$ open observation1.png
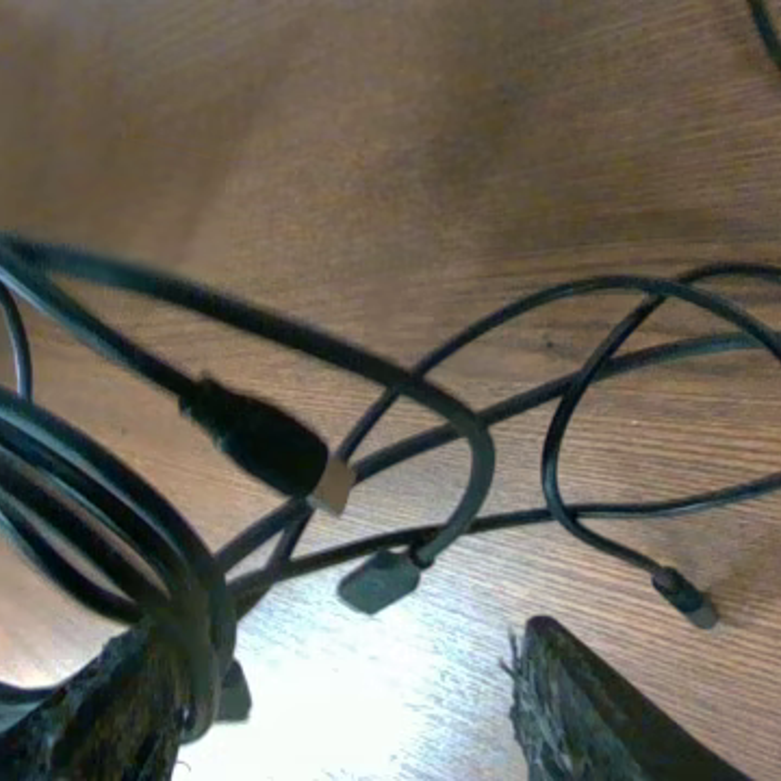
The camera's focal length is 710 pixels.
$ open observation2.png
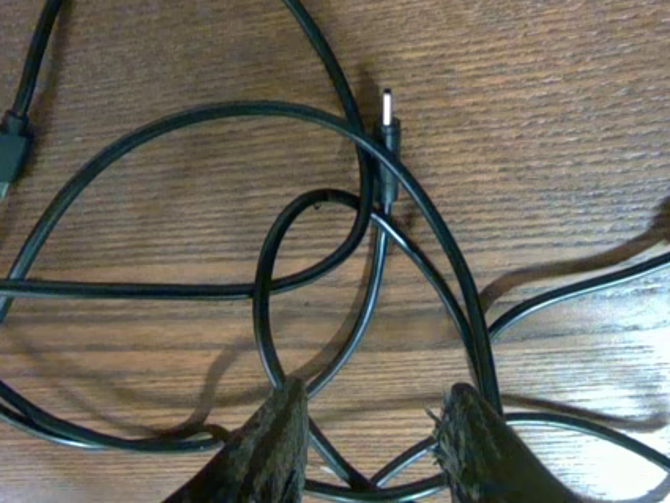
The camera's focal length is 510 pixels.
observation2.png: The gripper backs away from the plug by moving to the right.
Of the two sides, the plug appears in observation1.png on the right.
